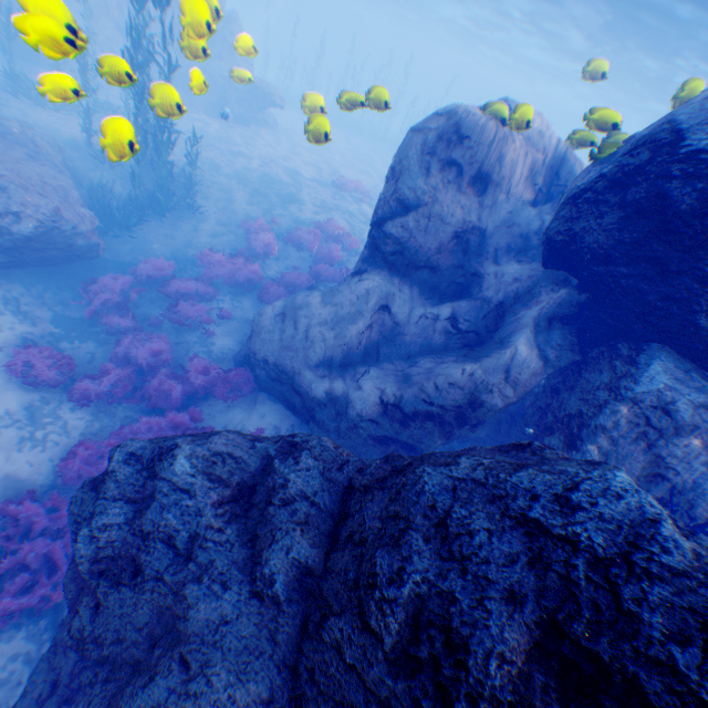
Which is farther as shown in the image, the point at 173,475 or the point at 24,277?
the point at 24,277

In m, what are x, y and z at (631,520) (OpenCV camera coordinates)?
(1.82, 1.09, 2.32)

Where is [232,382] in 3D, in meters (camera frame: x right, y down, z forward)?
(-3.46, 0.81, 10.11)

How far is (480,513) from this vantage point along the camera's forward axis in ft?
8.73

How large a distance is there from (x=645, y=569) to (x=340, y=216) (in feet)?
63.0

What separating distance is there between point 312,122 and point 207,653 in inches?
307

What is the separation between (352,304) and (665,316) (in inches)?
228

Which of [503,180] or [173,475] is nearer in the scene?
[173,475]

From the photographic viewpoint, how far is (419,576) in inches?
101

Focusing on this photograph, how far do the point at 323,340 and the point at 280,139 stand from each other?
81.3 ft

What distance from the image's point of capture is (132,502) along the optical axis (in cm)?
409

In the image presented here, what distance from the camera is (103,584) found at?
3.75 m

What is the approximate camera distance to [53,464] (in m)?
7.64

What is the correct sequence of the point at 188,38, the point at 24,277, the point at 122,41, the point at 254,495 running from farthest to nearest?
the point at 122,41 > the point at 24,277 > the point at 188,38 > the point at 254,495

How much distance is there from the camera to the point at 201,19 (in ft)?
17.3

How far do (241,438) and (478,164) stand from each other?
750 cm

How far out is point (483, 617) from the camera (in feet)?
7.44

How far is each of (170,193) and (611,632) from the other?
19.2 meters

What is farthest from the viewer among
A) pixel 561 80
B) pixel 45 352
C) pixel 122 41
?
pixel 561 80

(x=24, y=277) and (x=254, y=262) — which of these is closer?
(x=24, y=277)

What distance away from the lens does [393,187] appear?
809 centimetres

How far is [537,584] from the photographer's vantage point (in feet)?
7.55

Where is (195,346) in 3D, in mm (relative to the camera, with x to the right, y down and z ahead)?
(-5140, -233, 11461)
